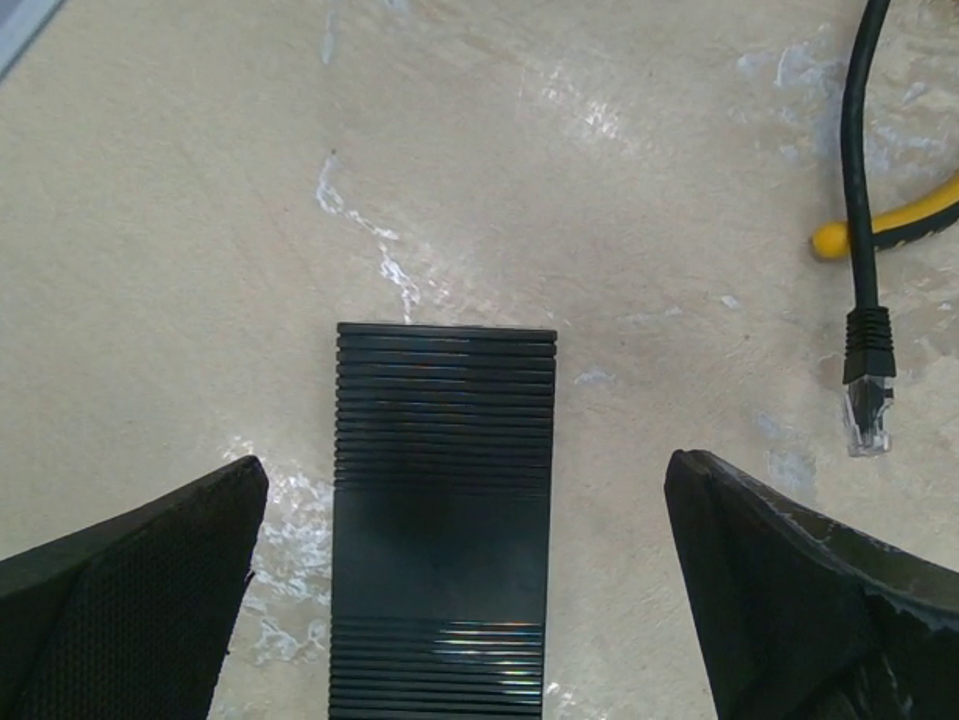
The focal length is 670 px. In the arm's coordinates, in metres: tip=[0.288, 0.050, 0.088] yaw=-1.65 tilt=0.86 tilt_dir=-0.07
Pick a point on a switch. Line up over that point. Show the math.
Switch: at (445, 425)
Spot straight below the gripper: (485, 437)
Error right in the image ≈ -0.012 m
Error up in the image ≈ 0.003 m
Image right, in the arm's axes = (cos(yaw), sin(yaw)) = (cos(-1.65), sin(-1.65)) = (-0.079, -0.997)
Image up, in the arm's axes = (-sin(yaw), cos(yaw)) = (0.997, -0.079)
Move = error right × image right + error up × image up = -0.012 × (-0.079, -0.997) + 0.003 × (0.997, -0.079) = (0.004, 0.012) m
Target = tip + move = (0.288, 0.050) + (0.004, 0.012) = (0.292, 0.062) m
Distance to move = √(0.004² + 0.012²) = 0.013 m
Lined up to begin with (within 0.02 m)? 0.013 < 0.02, so yes
